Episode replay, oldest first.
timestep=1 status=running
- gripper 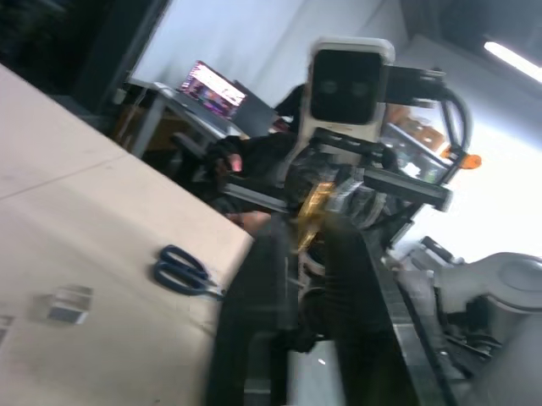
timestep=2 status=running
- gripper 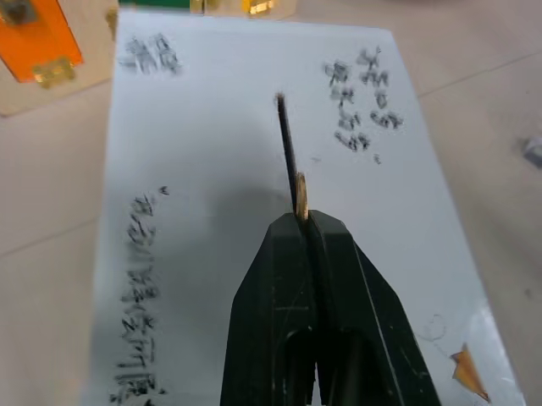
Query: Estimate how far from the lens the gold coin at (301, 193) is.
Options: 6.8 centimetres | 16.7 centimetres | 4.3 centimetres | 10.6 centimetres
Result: 10.6 centimetres
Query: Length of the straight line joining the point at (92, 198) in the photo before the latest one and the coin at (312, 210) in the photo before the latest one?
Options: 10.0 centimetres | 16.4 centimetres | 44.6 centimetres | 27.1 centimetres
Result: 44.6 centimetres
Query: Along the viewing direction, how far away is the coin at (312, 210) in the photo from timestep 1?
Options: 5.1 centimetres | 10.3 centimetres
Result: 10.3 centimetres
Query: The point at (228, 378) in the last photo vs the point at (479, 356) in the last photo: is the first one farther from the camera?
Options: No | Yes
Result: No
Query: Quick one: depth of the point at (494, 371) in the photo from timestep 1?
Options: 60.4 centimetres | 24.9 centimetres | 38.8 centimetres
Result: 24.9 centimetres
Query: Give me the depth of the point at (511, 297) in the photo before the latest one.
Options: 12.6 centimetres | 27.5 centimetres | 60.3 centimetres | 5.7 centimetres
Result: 27.5 centimetres
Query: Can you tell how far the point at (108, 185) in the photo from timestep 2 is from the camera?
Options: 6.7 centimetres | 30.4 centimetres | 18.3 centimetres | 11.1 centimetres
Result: 11.1 centimetres
